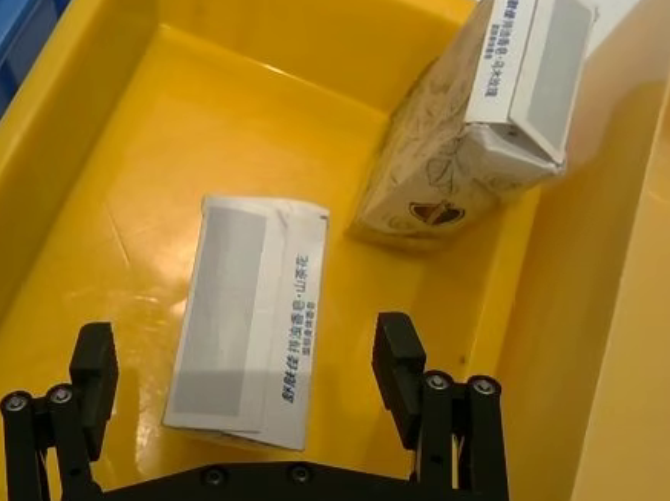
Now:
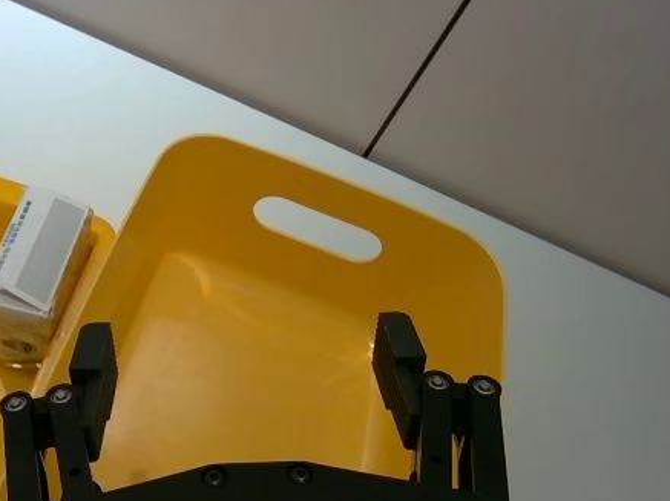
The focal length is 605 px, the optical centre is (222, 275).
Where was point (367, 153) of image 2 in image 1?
out of view
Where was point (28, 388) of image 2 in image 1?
[393, 273]
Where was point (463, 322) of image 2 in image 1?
out of view
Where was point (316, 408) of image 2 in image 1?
out of view
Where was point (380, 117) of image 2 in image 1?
out of view
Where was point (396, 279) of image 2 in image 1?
out of view
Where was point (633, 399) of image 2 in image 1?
out of view
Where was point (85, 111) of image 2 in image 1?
out of view
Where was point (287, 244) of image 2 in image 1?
out of view
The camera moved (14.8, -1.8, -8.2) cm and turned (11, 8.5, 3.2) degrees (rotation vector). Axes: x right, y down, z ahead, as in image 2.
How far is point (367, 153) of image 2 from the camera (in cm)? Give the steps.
Same point in image 1: out of view, so can't triangulate
Depth by eye ≈ 48.2 cm
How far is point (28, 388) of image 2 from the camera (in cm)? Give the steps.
Same point in image 1: (393, 273)
Lens distortion: small
Without the rotation = (393, 273) rotated by (-11, -8.5, -3.2) degrees = (304, 382)
Parallax in x = 304 - 28 = 276 px
Pixels from centre = 304 - 222 = 82 px
Depth = (focal length · move right - pixels from centre · move ahead) / parallax = (605 · 14.8 - 82 · (-8.2)) / 276 = (8954 - (-672.4)) / 276 = 9626.4 / 276 = 34.9 cm
